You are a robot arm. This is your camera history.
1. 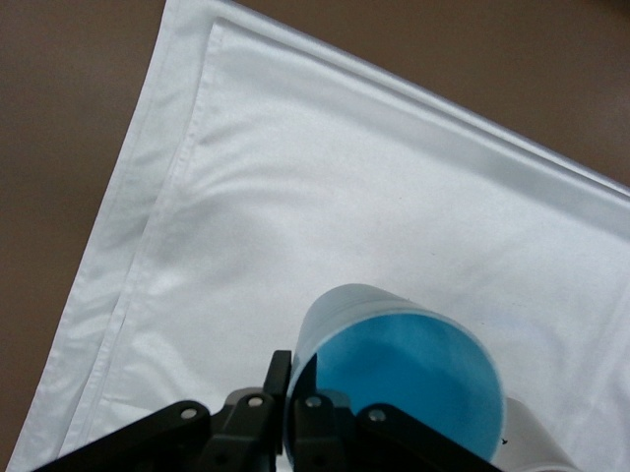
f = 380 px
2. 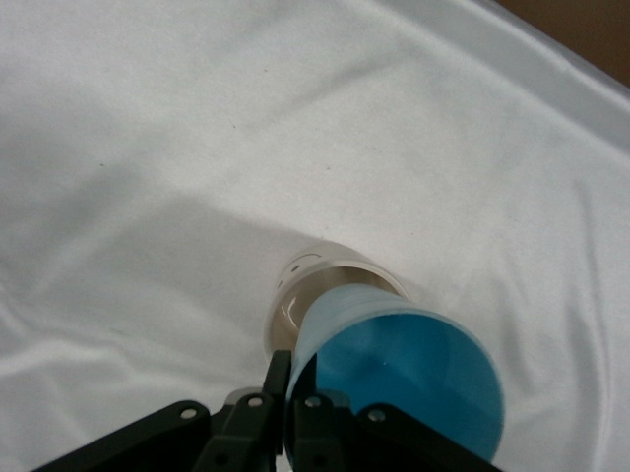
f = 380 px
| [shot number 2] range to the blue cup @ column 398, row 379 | 20.2 cm. |
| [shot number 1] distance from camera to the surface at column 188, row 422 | 10.6 cm. |
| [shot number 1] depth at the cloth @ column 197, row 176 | 32.9 cm. |
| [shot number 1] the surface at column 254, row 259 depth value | 34.3 cm. |
